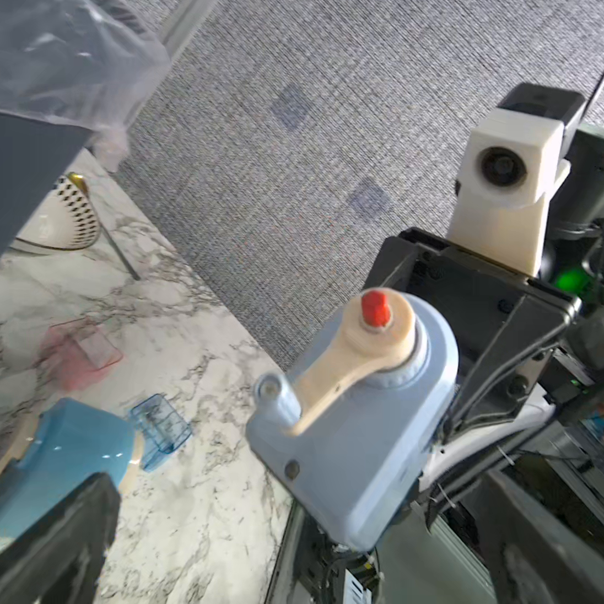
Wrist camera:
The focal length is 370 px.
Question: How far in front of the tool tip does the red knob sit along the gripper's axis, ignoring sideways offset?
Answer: 4.4 centimeters.

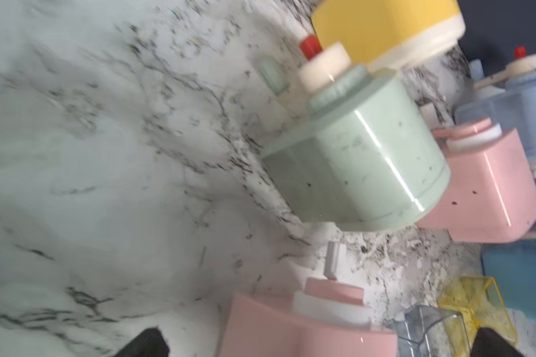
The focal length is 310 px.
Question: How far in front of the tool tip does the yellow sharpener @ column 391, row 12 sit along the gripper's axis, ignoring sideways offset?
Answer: 12.7 centimeters.

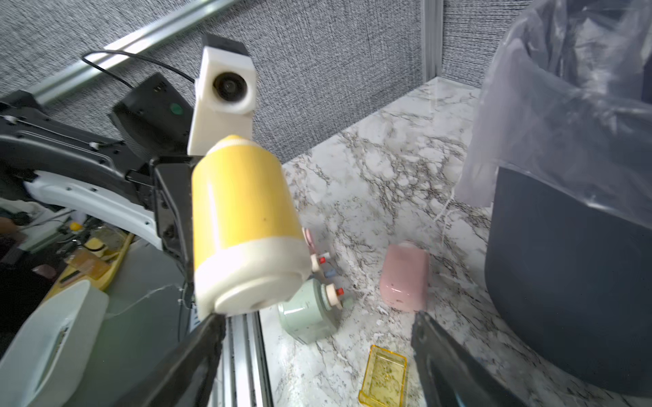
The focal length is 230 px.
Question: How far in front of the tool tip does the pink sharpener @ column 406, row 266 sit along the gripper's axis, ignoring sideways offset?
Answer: 16.5 centimeters.

